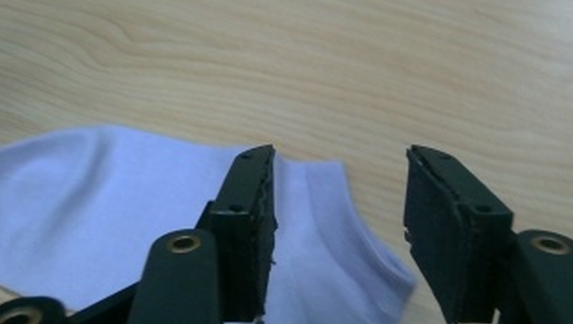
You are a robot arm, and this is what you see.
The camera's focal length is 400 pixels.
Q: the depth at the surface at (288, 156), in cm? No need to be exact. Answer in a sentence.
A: Seen from the camera, the surface at (288, 156) lies at a depth of 19 centimetres.
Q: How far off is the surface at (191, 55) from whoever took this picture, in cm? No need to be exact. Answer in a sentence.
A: The camera is separated from the surface at (191, 55) by 23 centimetres.
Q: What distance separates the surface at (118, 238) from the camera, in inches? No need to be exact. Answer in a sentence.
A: In this image, the depth of the surface at (118, 238) is roughly 6 inches.
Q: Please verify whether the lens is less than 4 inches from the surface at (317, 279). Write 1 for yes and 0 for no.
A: 0
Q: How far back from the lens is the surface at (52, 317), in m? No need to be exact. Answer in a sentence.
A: The distance between the lens and the surface at (52, 317) is 0.06 metres.
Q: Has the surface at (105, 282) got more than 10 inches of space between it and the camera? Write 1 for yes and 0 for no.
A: 0
